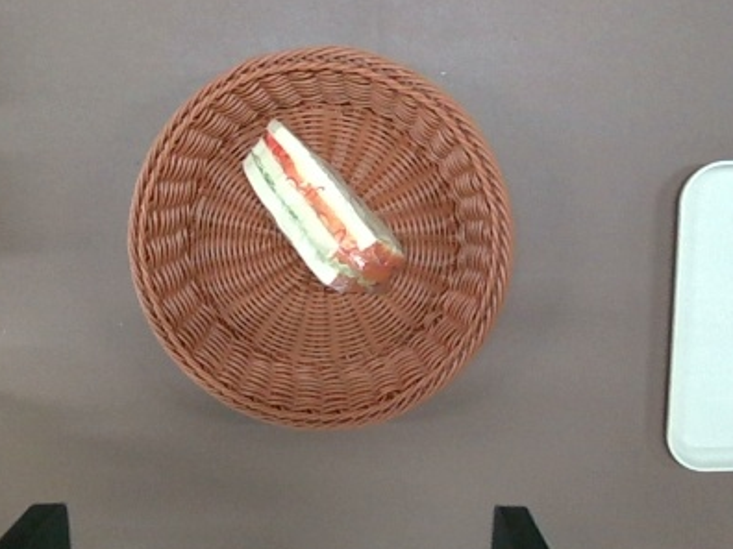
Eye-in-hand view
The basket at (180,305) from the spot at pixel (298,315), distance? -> 9.7 cm
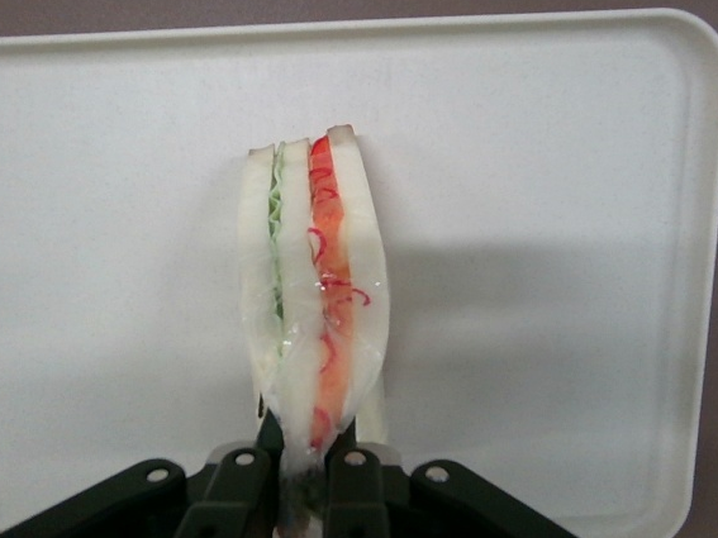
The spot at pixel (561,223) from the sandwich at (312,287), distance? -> 14.4 cm
